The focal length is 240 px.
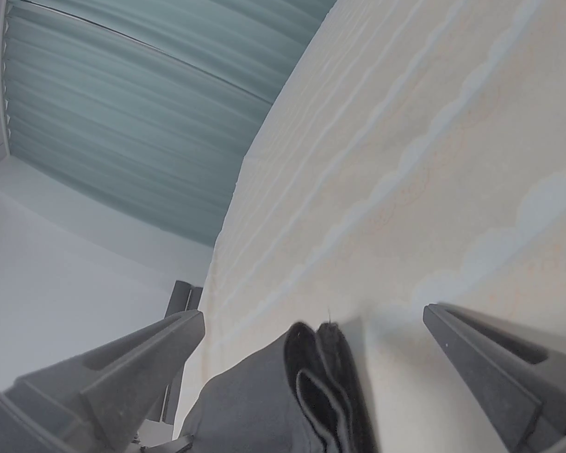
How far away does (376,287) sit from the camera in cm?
12.3

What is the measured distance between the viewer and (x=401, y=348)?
9.5 centimetres

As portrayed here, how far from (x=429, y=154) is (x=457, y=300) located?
0.258 feet

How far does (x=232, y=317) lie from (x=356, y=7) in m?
0.672

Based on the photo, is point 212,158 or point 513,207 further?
point 212,158

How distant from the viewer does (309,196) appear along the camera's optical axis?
25.2 cm

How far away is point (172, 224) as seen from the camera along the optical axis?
2305mm

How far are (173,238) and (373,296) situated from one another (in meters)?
2.512

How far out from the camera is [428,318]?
3.32 inches

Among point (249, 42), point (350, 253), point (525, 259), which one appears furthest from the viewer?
point (249, 42)

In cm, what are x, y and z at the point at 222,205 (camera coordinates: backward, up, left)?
(-209.4, 17.8, 53.5)

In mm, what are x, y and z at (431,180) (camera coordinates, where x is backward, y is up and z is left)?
(-108, 22, -76)

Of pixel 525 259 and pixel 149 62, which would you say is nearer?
pixel 525 259

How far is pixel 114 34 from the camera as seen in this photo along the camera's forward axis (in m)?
1.070

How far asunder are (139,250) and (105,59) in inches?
63.51

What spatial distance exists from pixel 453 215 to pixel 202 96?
66.13 inches

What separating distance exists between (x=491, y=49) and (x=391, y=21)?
19.1cm

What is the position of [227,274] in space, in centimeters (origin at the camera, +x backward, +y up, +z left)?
(-51.7, -10.4, 12.0)

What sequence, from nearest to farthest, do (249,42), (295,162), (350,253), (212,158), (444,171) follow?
(444,171)
(350,253)
(295,162)
(249,42)
(212,158)

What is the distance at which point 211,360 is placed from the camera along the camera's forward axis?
1.308ft

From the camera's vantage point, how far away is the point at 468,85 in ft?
0.307

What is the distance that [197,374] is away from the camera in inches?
18.20

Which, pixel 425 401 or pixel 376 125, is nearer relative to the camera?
pixel 425 401
